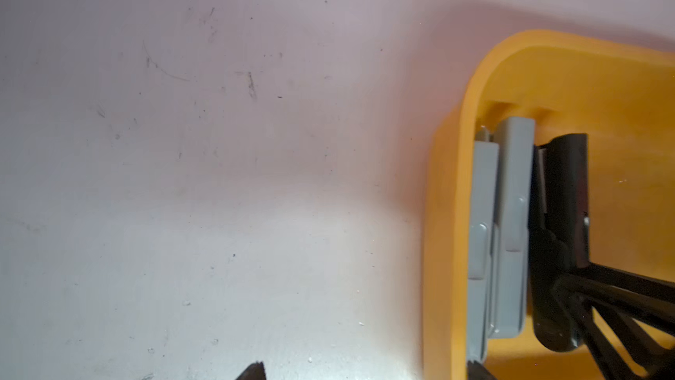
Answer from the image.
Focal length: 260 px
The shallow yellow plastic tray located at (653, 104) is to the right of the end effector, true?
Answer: Yep.
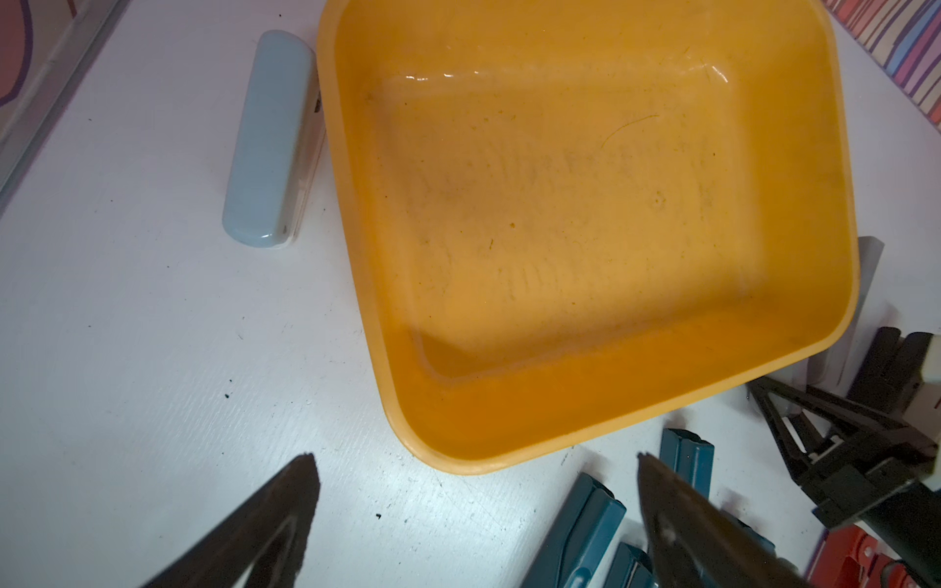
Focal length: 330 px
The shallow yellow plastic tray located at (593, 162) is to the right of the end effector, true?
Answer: Yep.
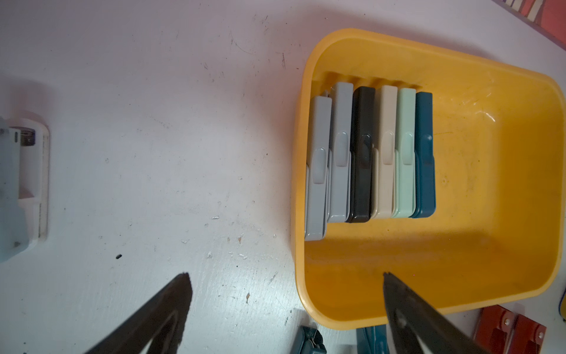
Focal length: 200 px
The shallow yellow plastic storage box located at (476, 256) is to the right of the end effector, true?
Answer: Yep.
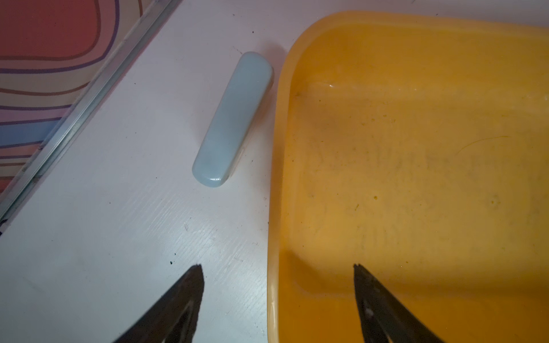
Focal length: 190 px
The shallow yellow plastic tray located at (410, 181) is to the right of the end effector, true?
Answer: Yep.
